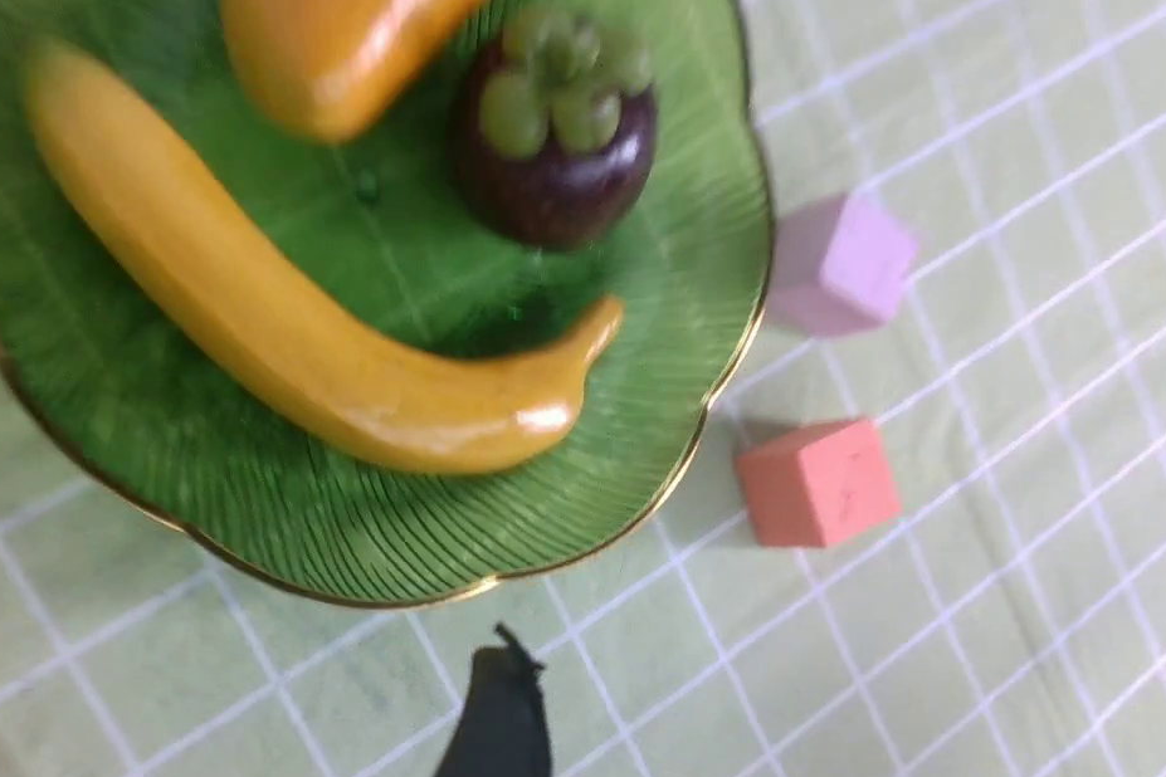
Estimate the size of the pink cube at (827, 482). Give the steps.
Actual span ≈ 4.9 cm
Endpoints: (749, 508), (887, 464)
Span in pixels = sqrt((887 - 749)^2 + (508 - 464)^2) = 145 px
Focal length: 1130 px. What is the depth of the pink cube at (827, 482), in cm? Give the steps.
Distance from the camera = focal length * actual span / span in pixels = 1130 * 4.9 / 145 = 38.2 cm
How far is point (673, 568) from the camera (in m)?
0.416
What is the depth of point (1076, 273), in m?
0.491
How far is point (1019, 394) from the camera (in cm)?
47.9
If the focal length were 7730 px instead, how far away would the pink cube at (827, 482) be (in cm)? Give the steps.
Distance from the camera = focal length * actual span / span in pixels = 7730 * 4.9 / 145 = 261.2 cm
